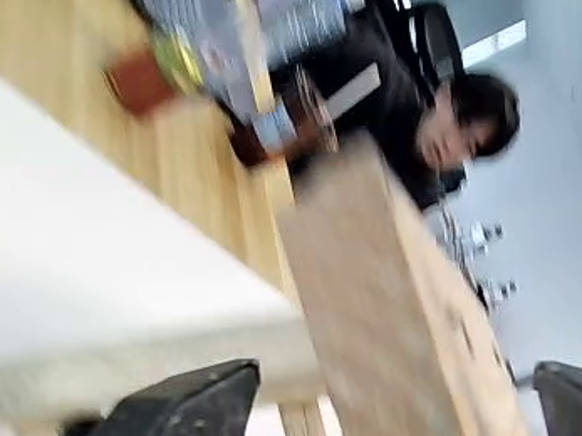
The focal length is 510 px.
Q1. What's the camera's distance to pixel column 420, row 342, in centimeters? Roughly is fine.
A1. ~9 centimeters.

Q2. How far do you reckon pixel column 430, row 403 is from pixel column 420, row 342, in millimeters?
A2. ~11 millimeters.

